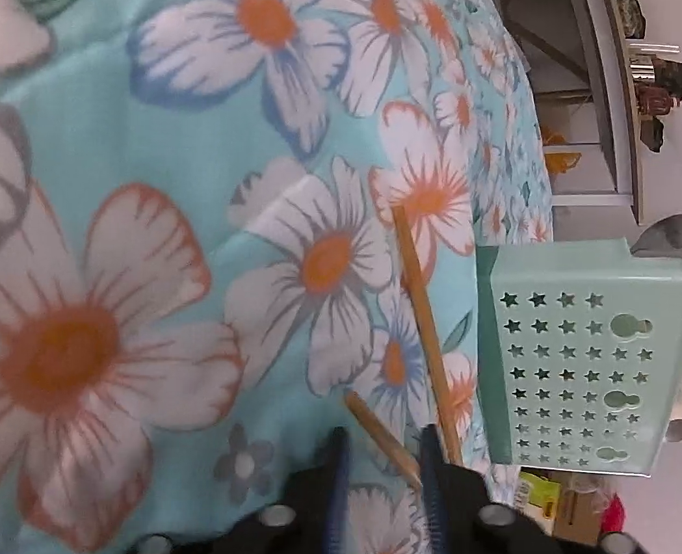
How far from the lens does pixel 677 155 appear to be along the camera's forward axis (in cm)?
147.9

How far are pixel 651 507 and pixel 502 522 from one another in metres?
2.189

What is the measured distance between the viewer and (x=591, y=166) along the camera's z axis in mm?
1762

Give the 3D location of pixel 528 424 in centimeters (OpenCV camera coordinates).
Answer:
(13.2, 10.1, 24.6)

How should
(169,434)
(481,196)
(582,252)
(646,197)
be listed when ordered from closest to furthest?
1. (169,434)
2. (582,252)
3. (481,196)
4. (646,197)

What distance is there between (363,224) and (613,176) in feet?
3.414

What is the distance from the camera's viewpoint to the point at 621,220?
6.113 ft

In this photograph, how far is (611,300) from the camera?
0.576 feet

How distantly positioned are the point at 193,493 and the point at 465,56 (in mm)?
248

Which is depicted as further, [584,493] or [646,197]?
[646,197]

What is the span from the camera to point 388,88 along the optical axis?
0.124 m

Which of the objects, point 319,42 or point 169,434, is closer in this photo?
point 169,434

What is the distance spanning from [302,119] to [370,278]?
5.2 centimetres

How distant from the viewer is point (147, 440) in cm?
6.1

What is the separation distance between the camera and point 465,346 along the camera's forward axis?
18.0 cm

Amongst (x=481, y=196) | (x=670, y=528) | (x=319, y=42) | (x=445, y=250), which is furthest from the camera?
(x=670, y=528)

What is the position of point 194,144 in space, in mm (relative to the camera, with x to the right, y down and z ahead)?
(-28, -26, 71)

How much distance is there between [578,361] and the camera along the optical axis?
20.2 centimetres

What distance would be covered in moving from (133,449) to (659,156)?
235.1 cm

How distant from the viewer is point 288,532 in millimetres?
67

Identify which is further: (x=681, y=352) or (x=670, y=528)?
(x=670, y=528)

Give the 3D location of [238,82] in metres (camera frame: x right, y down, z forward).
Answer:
(-0.022, -0.042, 0.077)

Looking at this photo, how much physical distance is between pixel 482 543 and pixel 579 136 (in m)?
2.108
